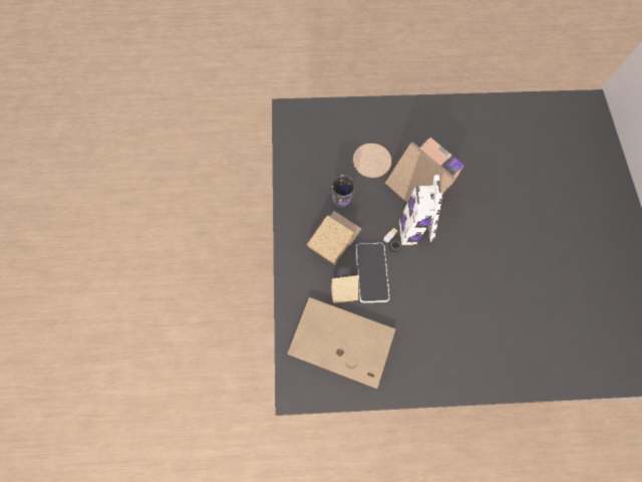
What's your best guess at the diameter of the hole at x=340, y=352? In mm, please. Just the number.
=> 18
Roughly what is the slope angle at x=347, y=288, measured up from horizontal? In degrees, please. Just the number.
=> 63
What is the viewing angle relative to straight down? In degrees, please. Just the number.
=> 20
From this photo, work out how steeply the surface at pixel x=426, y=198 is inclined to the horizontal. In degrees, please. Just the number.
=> 0
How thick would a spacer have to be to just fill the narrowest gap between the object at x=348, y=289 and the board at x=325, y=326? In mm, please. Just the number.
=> 11
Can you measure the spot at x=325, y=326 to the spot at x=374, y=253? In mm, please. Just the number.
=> 215
